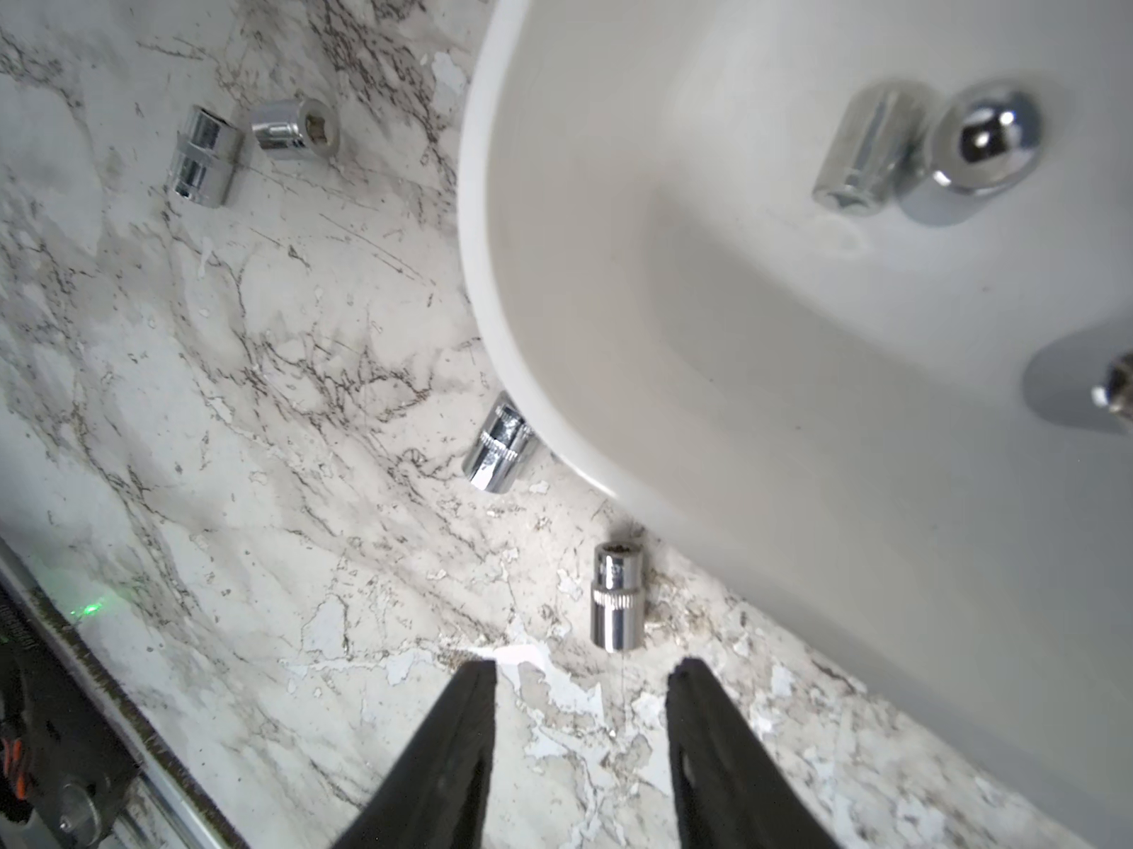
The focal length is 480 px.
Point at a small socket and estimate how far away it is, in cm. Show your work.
Pixel: (613, 596)
Opposite edges: (590, 595), (645, 597)
Apparent size = sqrt((645 - 590)**2 + (597 - 595)**2) = 55 px
True size ~ 1.5 cm
Distance = focal length * true size / apparent size = 480 * 1.5 / 55 = 13.1 cm
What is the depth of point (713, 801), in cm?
6.2
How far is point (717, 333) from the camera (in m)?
0.127
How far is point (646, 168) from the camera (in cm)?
13.0
